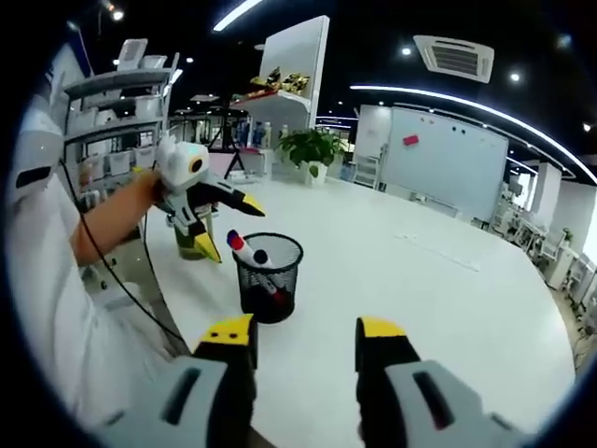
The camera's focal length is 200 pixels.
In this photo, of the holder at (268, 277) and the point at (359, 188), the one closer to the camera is the holder at (268, 277).
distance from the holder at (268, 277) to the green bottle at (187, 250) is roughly 9 inches
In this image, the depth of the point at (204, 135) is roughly 185 inches.
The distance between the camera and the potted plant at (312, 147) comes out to 37 inches.
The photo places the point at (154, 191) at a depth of 11 inches.
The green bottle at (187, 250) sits 13 inches from the camera.
